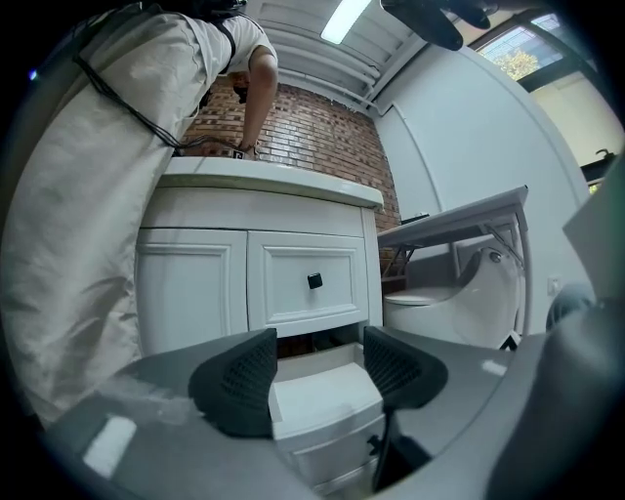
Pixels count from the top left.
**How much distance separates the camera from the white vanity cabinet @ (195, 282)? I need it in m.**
0.235

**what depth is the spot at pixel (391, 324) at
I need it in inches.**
24.3

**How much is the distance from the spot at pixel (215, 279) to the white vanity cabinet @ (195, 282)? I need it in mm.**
40

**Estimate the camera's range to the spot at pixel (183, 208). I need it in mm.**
241

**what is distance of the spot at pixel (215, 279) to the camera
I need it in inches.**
9.9

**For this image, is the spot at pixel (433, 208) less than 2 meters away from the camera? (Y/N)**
Y.

